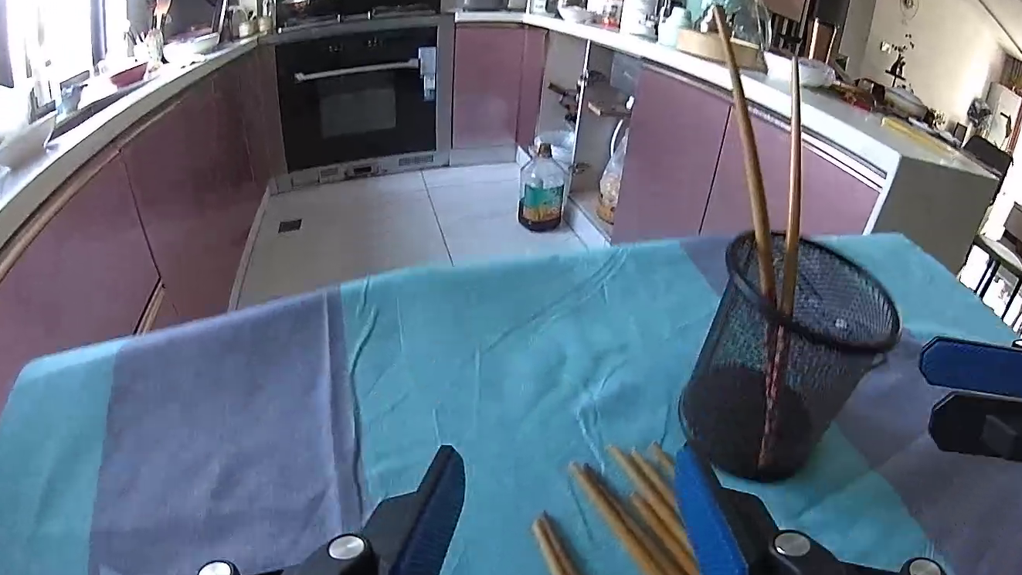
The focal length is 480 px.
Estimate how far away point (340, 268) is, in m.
1.555
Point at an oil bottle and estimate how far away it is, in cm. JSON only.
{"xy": [542, 198], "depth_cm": 177.6}
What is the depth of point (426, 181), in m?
2.154
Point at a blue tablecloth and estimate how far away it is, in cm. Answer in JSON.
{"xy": [255, 422], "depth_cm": 21.1}
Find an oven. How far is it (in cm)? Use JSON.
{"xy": [363, 105], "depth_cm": 189.8}
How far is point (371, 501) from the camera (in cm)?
19.4
